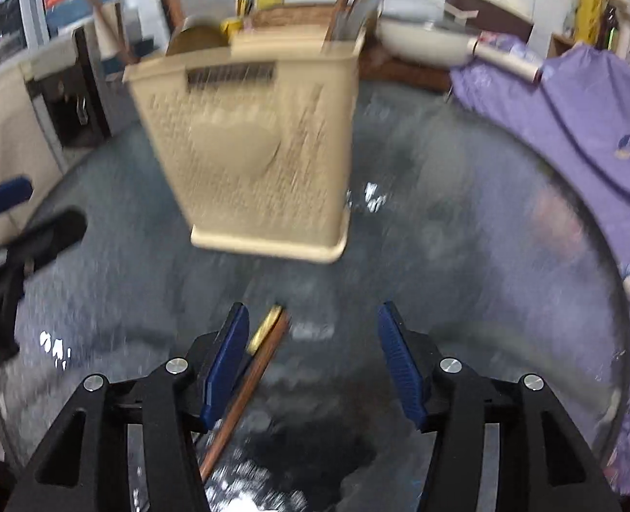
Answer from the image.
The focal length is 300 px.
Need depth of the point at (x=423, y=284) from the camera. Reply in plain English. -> The point at (x=423, y=284) sits about 21.8cm away.
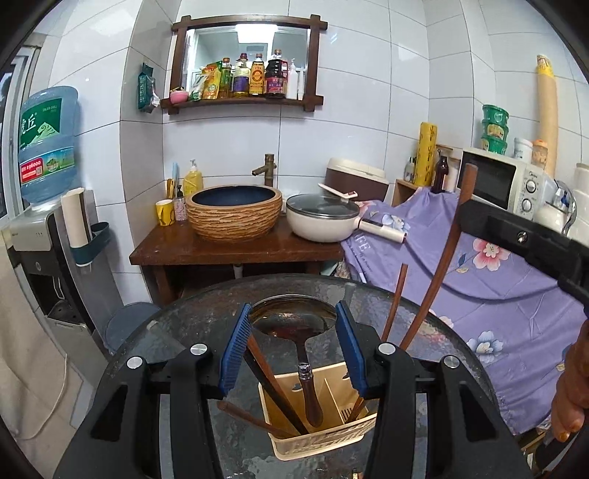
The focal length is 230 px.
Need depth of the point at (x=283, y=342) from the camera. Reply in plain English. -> The point at (x=283, y=342) sits about 42.5cm away.
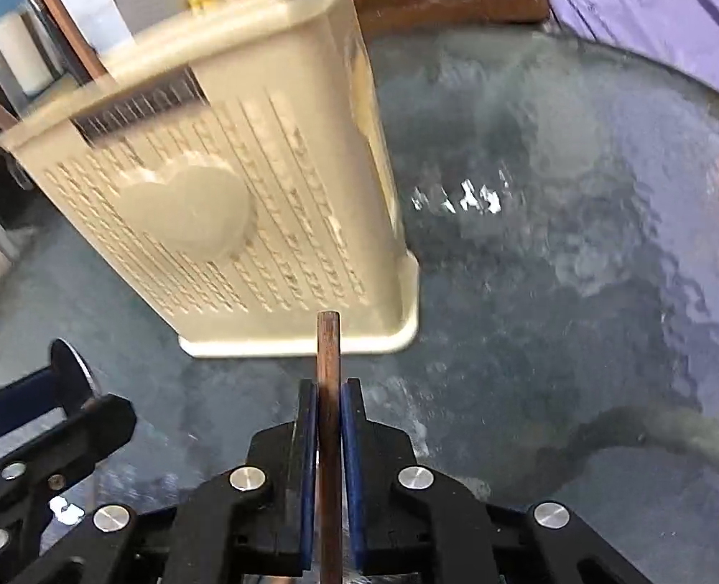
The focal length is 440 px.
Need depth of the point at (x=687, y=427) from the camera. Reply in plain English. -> The point at (x=687, y=427) sits about 14.5cm away.
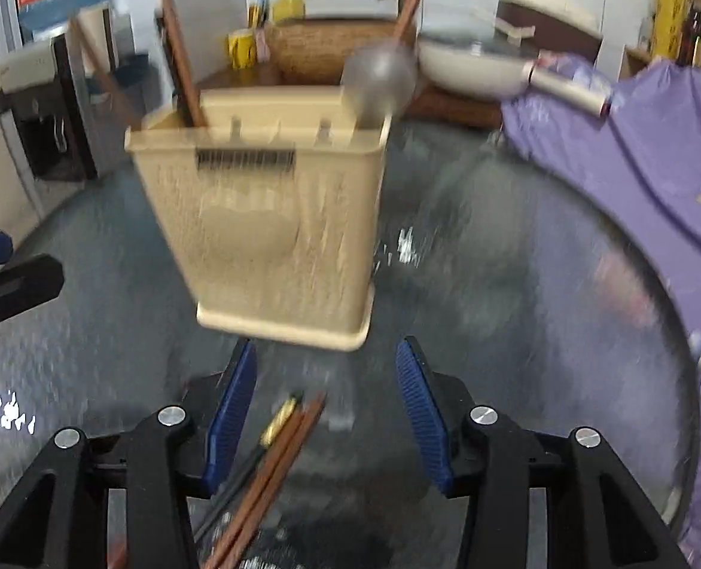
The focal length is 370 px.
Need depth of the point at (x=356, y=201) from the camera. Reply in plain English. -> The point at (x=356, y=201) sits about 17.4cm away.
